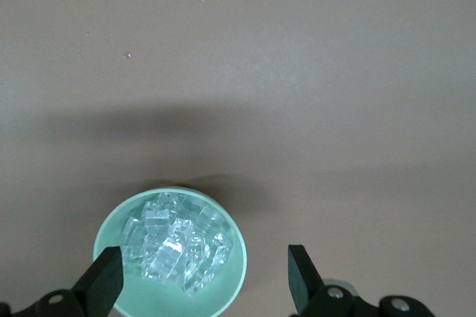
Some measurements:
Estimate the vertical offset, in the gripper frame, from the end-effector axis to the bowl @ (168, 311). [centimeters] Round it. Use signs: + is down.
12
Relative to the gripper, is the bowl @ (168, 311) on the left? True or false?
True.
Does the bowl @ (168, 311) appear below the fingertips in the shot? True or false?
True.
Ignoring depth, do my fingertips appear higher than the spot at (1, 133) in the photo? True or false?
False.
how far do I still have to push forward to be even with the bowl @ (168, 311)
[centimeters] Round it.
12
